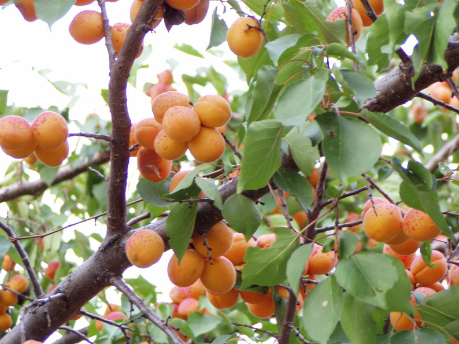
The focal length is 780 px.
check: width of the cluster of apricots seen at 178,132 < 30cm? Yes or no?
Yes

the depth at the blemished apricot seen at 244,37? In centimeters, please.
85.4

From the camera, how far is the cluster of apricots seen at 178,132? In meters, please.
0.817

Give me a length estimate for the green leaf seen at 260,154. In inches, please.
2.6

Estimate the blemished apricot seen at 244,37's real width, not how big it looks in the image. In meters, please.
0.040

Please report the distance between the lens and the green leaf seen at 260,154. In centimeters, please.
72.0

